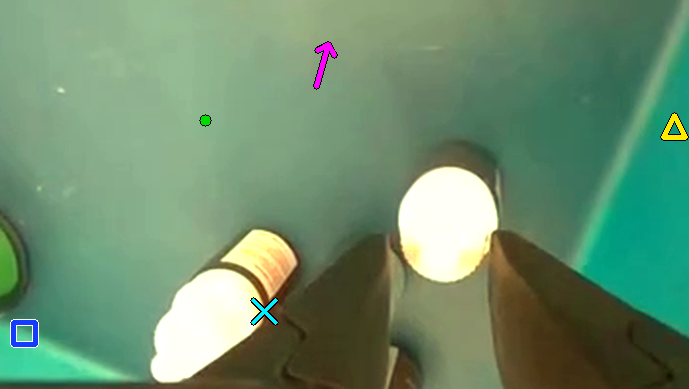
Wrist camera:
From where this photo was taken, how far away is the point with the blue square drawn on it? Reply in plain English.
7.3 inches from the camera.
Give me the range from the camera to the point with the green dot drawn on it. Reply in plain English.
The depth is 6.1 inches.
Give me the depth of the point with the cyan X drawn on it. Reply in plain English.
Around 5.3 inches.
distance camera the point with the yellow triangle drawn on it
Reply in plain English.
Roughly 4.9 inches.
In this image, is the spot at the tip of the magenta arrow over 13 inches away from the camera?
nope
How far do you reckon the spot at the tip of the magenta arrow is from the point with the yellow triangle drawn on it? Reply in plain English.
Looks like 3.0 inches.
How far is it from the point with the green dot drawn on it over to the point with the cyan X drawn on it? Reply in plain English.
Best guess: 2.0 inches.
